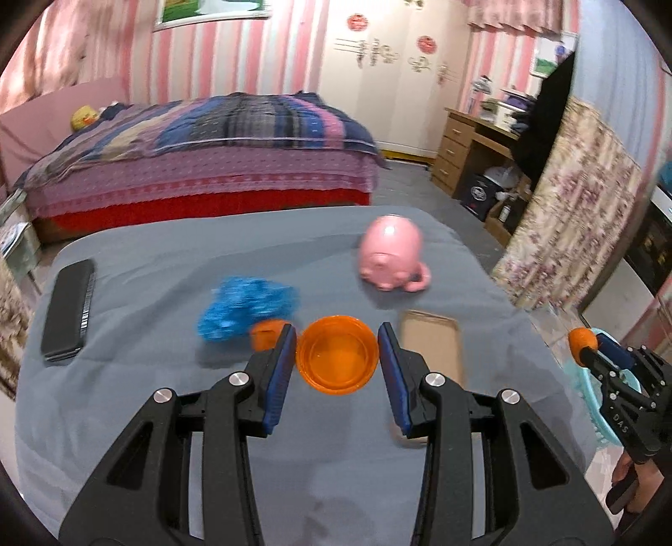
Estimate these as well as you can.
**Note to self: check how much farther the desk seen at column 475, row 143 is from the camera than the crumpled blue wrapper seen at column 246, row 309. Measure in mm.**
1450

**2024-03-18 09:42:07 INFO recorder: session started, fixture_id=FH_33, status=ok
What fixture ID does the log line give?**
FH_33

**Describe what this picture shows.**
A black gripper holds a round orange object over a grey-covered table with a pink mug, a crumpled blue item and a few other things, in a bedroom with striped walls.

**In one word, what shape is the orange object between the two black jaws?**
Round

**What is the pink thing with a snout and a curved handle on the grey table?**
A pig-shaped mug

